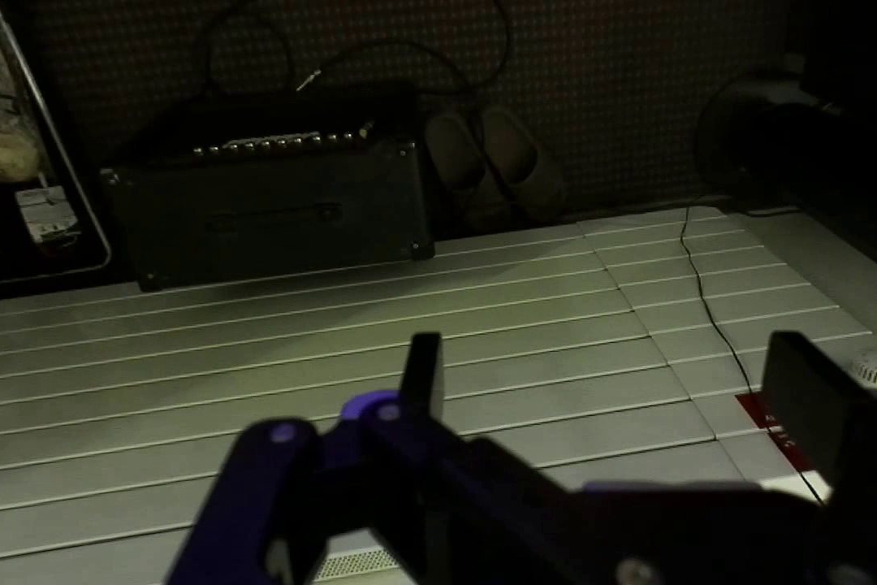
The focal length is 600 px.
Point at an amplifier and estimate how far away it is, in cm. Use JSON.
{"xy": [261, 185], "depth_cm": 91.3}
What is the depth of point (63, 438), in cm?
80.6
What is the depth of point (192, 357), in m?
0.958
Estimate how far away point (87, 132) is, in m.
1.171
